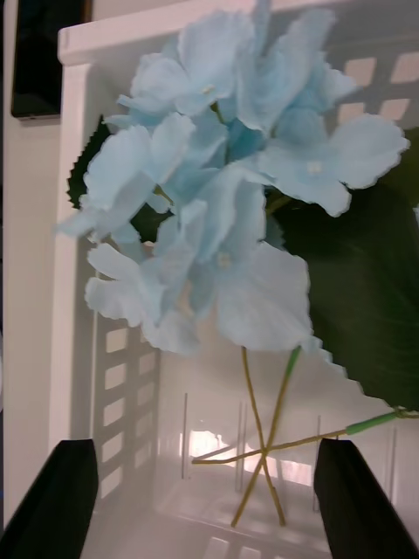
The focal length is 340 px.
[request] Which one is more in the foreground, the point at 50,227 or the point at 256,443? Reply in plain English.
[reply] The point at 50,227 and the point at 256,443 differ in depth, and the closer of them is the point at 256,443.
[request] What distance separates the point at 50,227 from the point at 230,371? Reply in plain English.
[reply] The vector from the point at 50,227 to the point at 230,371 has a length of 23 cm.
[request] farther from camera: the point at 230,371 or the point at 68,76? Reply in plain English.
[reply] Between the point at 230,371 and the point at 68,76, the object deeper in the scene is the point at 230,371.
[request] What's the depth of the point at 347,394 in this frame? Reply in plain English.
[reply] The image puts the point at 347,394 at a depth of 25 cm.
